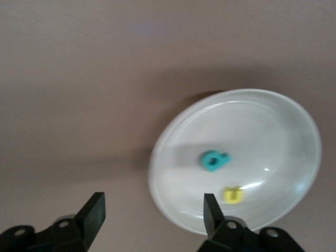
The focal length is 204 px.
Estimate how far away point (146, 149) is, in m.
0.245
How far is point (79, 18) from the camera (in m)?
0.191
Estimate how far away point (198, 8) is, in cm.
19.4
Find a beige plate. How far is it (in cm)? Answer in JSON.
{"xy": [273, 126], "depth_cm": 23.6}
